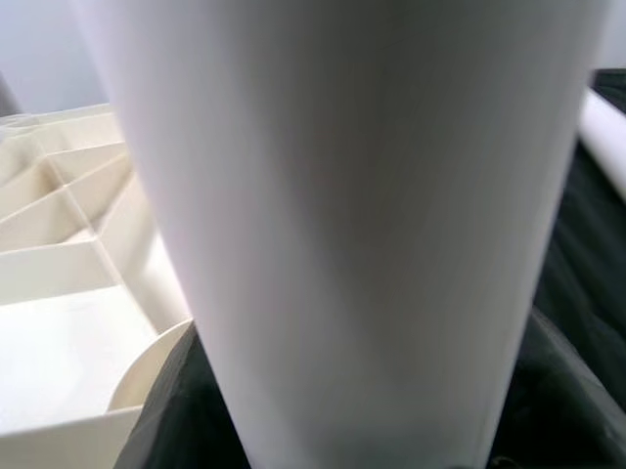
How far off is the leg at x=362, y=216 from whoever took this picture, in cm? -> 4.9
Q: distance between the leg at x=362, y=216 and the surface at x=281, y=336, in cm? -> 2.3
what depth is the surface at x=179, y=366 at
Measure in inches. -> 2.6
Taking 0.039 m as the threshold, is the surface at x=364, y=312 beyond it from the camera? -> yep
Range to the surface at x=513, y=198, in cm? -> 5.5
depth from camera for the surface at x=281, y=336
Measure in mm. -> 59
